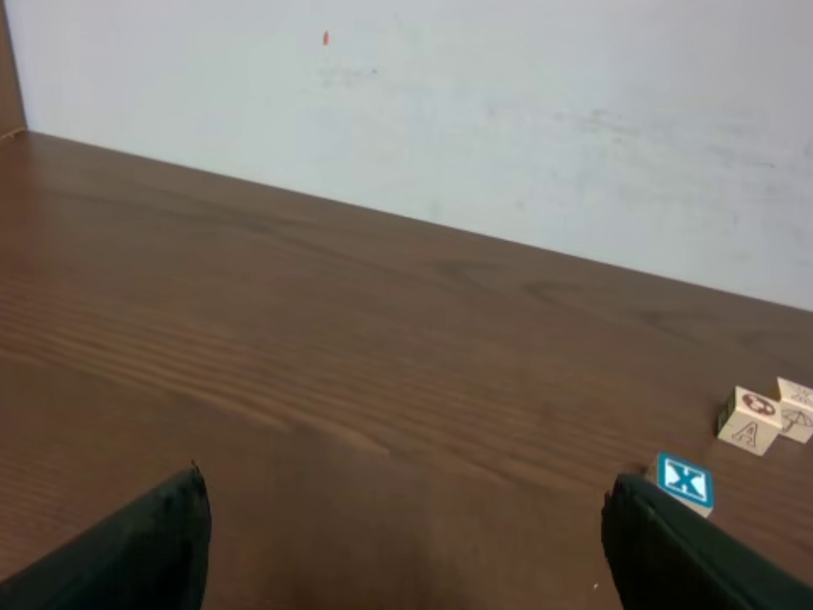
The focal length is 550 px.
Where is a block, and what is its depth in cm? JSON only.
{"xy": [749, 421], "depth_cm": 36.9}
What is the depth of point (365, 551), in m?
0.268
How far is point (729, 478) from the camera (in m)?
0.354
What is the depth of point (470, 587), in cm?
26.1
